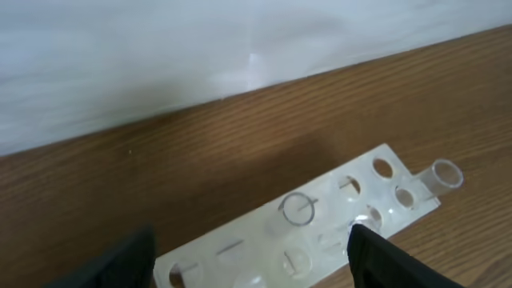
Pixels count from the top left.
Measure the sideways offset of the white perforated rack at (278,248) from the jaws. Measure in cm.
I'd say 1.5 cm right.
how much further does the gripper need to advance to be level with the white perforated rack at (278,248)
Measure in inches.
Around 1.6 in forward.
